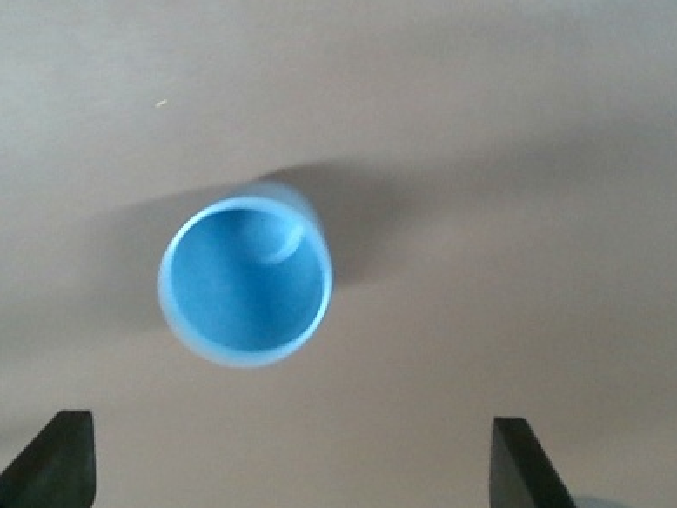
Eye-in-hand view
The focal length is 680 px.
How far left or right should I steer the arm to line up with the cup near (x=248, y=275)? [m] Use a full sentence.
With respect to the gripper tips, the lateral displacement of the cup near (x=248, y=275) is 0.043 m left.
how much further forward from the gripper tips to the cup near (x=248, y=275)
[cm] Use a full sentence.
In the gripper's forward direction, the gap from the tips to the cup near (x=248, y=275) measures 24.5 cm.
